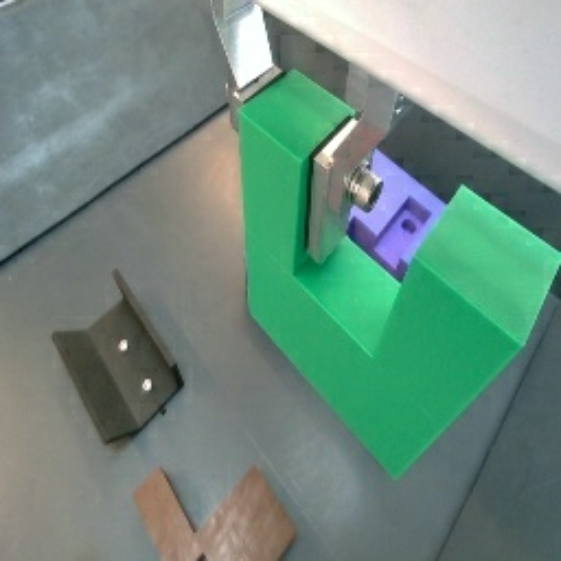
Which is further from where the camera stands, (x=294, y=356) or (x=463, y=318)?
(x=294, y=356)

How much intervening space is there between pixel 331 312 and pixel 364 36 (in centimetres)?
8.0

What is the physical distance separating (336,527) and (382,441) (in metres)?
0.223

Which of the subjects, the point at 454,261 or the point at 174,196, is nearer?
the point at 454,261

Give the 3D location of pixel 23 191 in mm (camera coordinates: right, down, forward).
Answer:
(-340, -90, 459)

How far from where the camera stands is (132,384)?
38.1 centimetres

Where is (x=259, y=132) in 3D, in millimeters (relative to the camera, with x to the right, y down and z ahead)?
(-5, -37, 114)

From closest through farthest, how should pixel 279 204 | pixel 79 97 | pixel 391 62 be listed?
pixel 391 62
pixel 279 204
pixel 79 97

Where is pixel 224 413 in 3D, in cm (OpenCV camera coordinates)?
(-5.5, 11.0, 37.7)

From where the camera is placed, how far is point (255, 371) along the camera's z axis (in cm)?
39.8

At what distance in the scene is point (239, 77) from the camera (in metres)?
0.121

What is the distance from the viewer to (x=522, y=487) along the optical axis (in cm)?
32.7

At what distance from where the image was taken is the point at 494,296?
0.277ft

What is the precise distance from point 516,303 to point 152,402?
36.2cm

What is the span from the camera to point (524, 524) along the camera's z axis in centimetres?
31.6

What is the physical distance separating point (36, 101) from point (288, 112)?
0.497 metres

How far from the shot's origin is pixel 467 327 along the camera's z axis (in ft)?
0.288

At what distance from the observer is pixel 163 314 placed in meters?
0.427

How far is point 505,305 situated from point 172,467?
1.129ft

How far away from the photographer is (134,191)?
51.2 cm

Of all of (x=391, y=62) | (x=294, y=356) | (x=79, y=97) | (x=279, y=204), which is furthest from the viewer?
(x=79, y=97)

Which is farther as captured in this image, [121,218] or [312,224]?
[121,218]

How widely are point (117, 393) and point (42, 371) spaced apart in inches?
3.85
